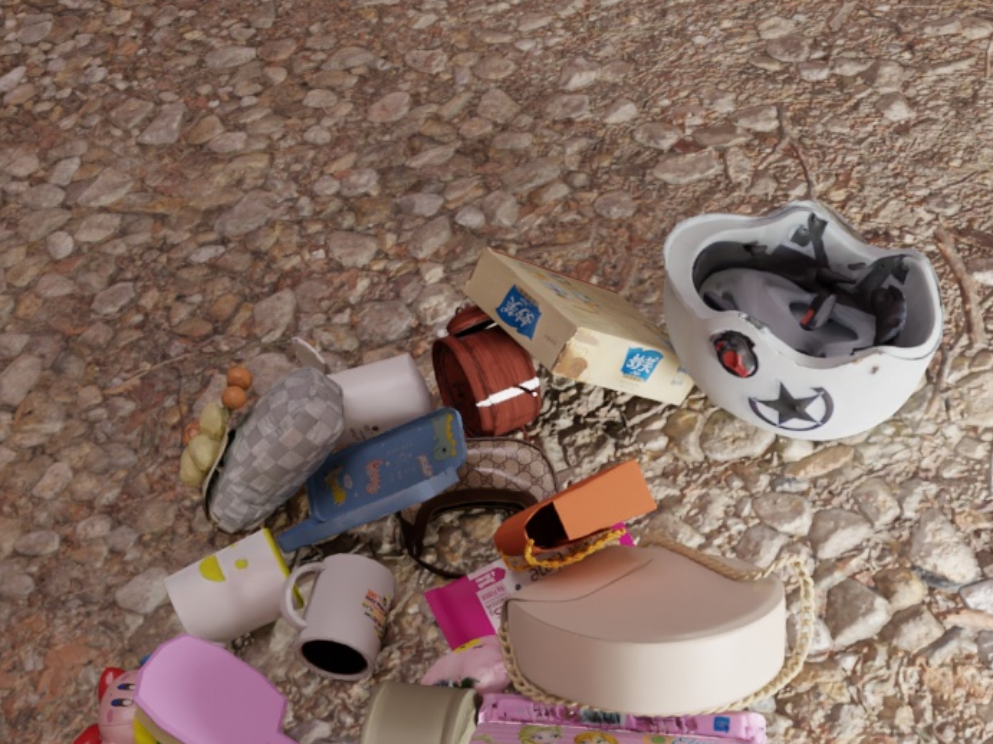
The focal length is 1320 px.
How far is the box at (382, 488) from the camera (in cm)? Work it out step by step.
Opposite edges: (276, 537), (466, 457)
Physical size ≈ 19.5 cm
Size in pixels = √((466 − 276)² + (537 − 457)²) = 206 px
Distance = focal length × physical size / size in pixels = 1320 × 19.5 / 206 = 125.0 cm
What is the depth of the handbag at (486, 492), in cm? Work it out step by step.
Opposite edges: (410, 558), (535, 444)
Physical size ≈ 16.2 cm
Size in pixels = √((535 − 410)² + (558 − 444)²) = 169 px
Distance = focal length × physical size / size in pixels = 1320 × 16.2 / 169 = 126.5 cm
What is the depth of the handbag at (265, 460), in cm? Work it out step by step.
Opposite edges: (332, 379), (213, 523)
Physical size ≈ 18.2 cm
Size in pixels = √((332 − 213)² + (523 − 379)²) = 187 px
Distance = focal length × physical size / size in pixels = 1320 × 18.2 / 187 = 128.5 cm
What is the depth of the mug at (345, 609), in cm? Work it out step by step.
Opposite edges: (338, 553), (338, 679)
Physical size ≈ 11.4 cm
Size in pixels = 679 − 553 = 126 px
Distance = focal length × physical size / size in pixels = 1320 × 11.4 / 126 = 119.4 cm
